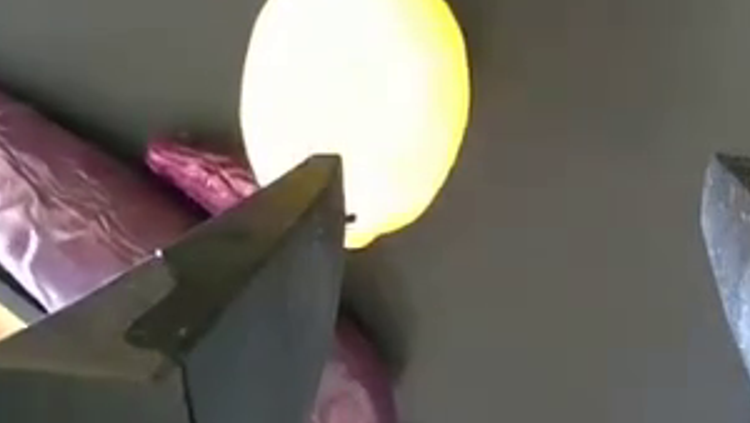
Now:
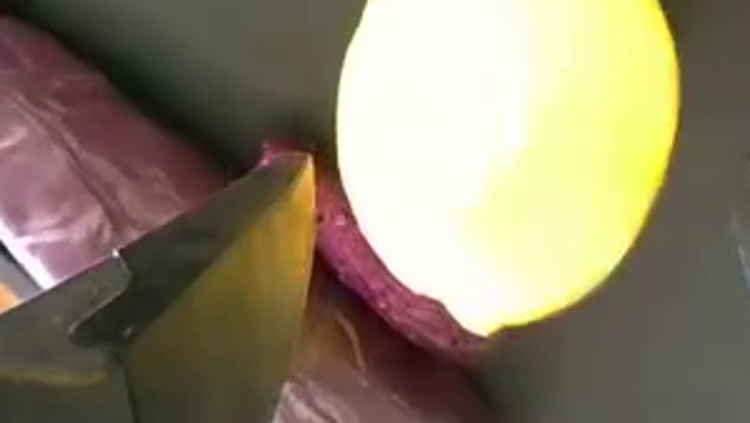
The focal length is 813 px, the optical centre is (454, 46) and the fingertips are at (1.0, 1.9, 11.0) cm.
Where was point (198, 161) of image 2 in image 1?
[109, 162]
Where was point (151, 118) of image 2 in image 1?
[69, 131]
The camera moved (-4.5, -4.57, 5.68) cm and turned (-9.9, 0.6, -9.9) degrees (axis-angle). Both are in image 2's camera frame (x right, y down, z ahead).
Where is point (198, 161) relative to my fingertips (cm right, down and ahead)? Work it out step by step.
Match in image 1: (109, 162)
Lens distortion: small
Without the rotation = (109, 162) rotated by (9.9, -0.6, 9.9) degrees = (97, -40)
Shift in y = -40 - 161 = -201 px
Pixels from centre = -40 - 46 = -86 px
Depth = (focal length * move down - pixels from centre * move ahead) / shift = (813 * (-4.57) - (-86) * 5.68) / (-201) = (-3715.41 - (-488.48)) / (-201) = -3226.93 / (-201) = 16.1 cm
Right of the camera = (x - centre x) * depth / focal length = (198 - 454) * 16.1 / 813 = -5.1 cm
Down from the camera = (y - centre y) * depth / focal length = (161 - 46) * 16.1 / 813 = 2.3 cm
From the fingertips = (right, down, depth) - fingertips = (-5.1, 2.3, 16.1) - (1.0, 1.9, 11.0) = (-6.1, 0.4, 5.1) cm
Between the fingers? no
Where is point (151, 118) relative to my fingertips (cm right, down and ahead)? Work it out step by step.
Match in image 1: (69, 131)
Lens distortion: small
Without the rotation = (69, 131) rotated by (9.9, -0.6, 9.9) degrees = (60, -78)
Shift in y = -78 - 118 = -196 px
Pixels from centre = -78 - 46 = -124 px
Depth = (focal length * move down - pixels from centre * move ahead) / shift = (813 * (-4.57) - (-124) * 5.68) / (-196) = (-3715.41 - (-704.32)) / (-196) = -3011.09 / (-196) = 15.4 cm
Right of the camera = (x - centre x) * depth / focal length = (151 - 454) * 15.4 / 813 = -5.7 cm
Down from the camera = (y - centre y) * depth / focal length = (118 - 46) * 15.4 / 813 = 1.4 cm
From the fingertips = (right, down, depth) - fingertips = (-5.7, 1.4, 15.4) - (1.0, 1.9, 11.0) = (-6.7, -0.5, 4.4) cm
Between the fingers? no
